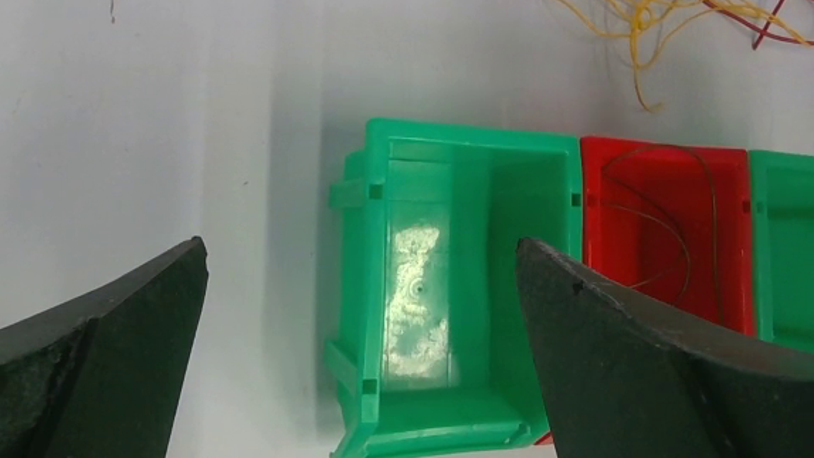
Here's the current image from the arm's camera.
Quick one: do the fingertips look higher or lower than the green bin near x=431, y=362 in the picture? Higher.
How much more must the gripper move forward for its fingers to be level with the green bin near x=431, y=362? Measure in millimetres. 51 mm.
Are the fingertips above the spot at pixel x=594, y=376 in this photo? Yes.
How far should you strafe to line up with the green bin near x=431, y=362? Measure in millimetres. 44 mm to the right.
